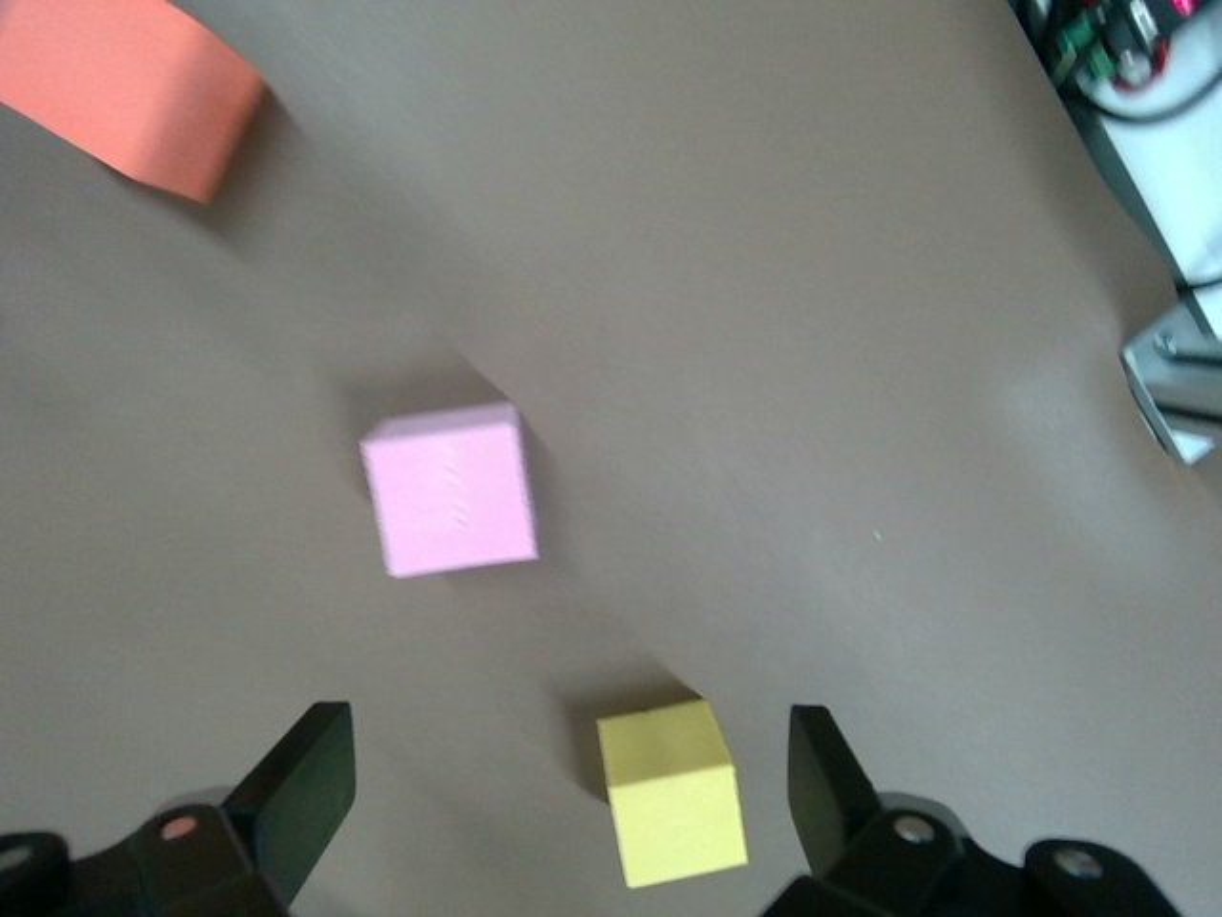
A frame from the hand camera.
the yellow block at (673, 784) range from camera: 358 millimetres
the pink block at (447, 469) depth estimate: 314 millimetres
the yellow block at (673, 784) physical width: 62 millimetres
